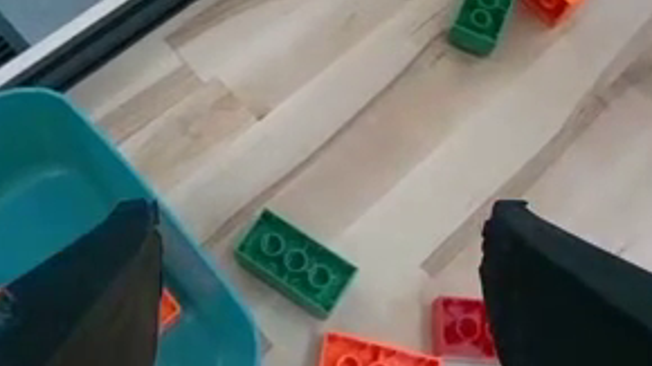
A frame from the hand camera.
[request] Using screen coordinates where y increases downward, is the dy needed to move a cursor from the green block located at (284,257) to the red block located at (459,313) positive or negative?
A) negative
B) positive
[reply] B
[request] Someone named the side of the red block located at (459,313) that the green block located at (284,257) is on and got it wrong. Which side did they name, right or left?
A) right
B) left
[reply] A
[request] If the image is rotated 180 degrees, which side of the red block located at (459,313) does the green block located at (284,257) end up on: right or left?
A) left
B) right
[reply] B
